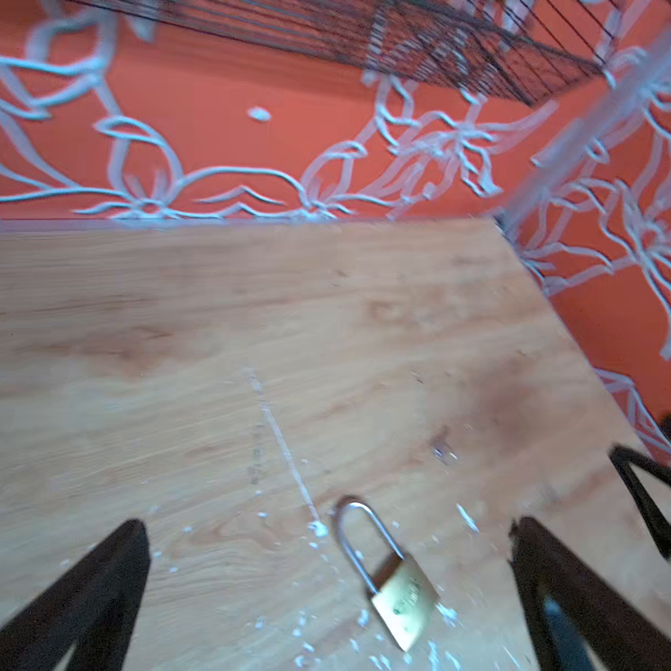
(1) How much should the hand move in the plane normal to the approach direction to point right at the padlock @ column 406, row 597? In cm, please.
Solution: 7.5cm right, 27.9cm down.
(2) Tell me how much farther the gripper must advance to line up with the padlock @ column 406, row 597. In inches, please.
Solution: 5.6in.
